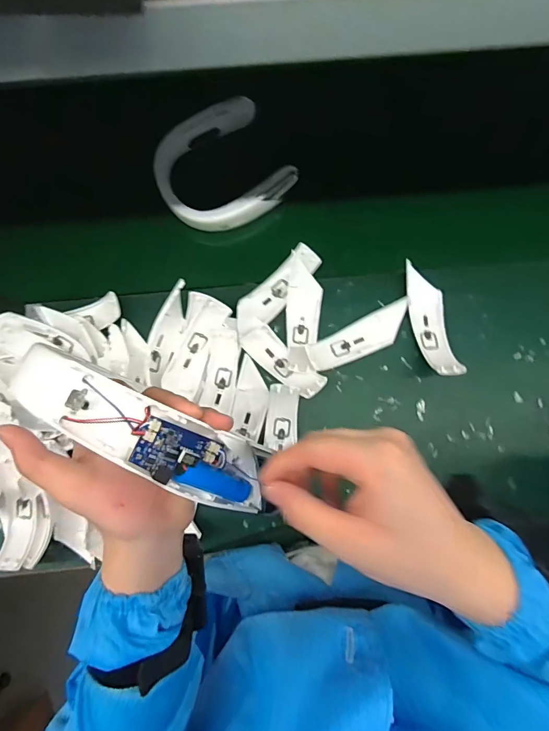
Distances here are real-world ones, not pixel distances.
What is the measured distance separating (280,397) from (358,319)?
178mm

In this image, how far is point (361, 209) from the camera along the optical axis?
83.7 cm

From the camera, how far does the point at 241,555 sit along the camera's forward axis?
19.72 inches

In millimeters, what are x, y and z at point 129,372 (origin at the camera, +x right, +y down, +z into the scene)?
(-217, 9, 604)

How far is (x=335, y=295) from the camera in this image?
2.167 ft

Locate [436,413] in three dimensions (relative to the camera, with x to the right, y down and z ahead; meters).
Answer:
(0.248, 0.072, 0.634)

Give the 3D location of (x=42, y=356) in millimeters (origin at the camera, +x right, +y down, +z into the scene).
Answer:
(-166, -7, 288)

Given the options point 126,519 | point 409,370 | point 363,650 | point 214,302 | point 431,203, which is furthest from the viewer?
point 431,203

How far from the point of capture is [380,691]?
0.222 metres

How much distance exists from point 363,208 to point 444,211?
15.5 cm

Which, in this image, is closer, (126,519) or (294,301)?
(126,519)

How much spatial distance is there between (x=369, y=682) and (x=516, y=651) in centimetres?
7.9

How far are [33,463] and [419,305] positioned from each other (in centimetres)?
57.6

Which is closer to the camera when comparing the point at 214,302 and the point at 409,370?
the point at 214,302

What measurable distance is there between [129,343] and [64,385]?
35.5cm

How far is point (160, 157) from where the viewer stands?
2.124 feet

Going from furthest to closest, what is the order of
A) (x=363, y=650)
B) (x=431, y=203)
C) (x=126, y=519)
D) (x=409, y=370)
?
(x=431, y=203) → (x=409, y=370) → (x=363, y=650) → (x=126, y=519)

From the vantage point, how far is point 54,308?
24.63 inches

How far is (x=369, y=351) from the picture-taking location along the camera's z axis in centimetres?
62.0

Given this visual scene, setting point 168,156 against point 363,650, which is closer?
point 363,650

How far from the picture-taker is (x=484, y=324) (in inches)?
25.40

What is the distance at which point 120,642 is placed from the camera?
0.245m

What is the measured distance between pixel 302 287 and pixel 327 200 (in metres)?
0.310
